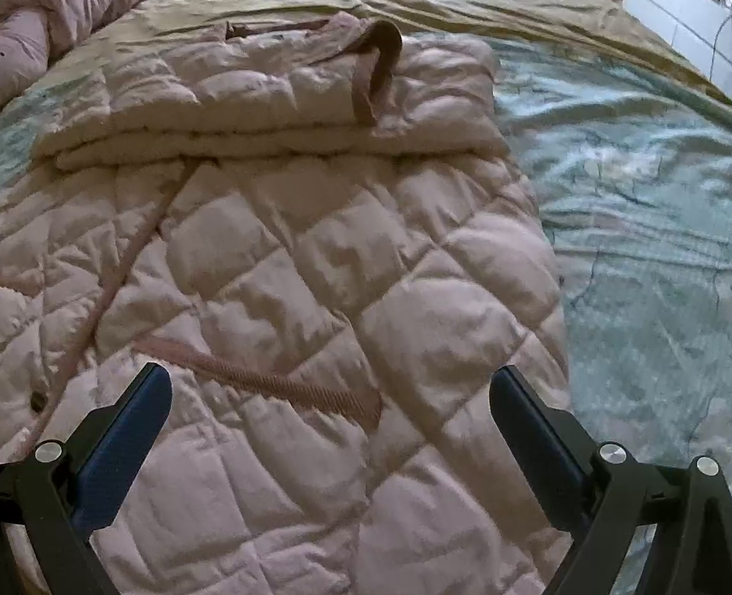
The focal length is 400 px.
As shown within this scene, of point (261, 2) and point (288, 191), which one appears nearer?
point (288, 191)

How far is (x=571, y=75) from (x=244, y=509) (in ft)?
1.72

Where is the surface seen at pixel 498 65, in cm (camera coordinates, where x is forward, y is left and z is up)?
(39.1, -16.5, 27.0)

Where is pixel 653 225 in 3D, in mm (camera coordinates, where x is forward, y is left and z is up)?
(252, -234, 51)

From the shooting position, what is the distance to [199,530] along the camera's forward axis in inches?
5.32

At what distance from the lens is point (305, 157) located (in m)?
0.28

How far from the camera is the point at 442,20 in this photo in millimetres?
484

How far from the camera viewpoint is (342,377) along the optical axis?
184 mm

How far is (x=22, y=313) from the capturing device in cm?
19.8

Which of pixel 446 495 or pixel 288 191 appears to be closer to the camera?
pixel 446 495

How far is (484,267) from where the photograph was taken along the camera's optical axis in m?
0.21

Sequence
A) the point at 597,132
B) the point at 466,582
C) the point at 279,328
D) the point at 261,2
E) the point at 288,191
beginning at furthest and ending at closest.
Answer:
the point at 261,2 > the point at 597,132 > the point at 288,191 > the point at 279,328 > the point at 466,582

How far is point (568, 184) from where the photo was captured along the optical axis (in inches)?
11.00

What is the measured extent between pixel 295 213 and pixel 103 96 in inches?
11.68

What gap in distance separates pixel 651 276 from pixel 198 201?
331 mm

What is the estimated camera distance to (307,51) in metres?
0.31

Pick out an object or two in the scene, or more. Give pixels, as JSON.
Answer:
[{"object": "patterned bedspread", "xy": [687, 254]}]

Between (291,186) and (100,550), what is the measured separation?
25.2 cm
